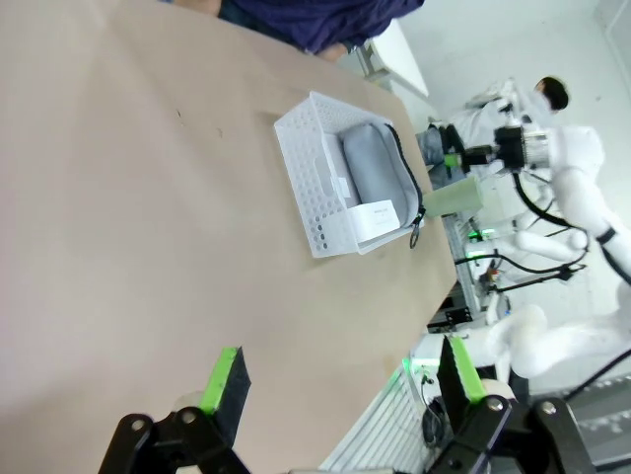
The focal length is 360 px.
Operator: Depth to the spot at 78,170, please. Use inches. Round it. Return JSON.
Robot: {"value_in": 9}
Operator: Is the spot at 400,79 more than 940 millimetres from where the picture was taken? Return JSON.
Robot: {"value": true}
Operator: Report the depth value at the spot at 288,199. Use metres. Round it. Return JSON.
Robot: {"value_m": 0.46}
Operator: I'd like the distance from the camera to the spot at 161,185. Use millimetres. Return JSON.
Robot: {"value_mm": 308}
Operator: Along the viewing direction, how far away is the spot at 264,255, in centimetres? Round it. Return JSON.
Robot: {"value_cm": 40}
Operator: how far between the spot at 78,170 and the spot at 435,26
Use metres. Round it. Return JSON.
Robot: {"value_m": 3.00}
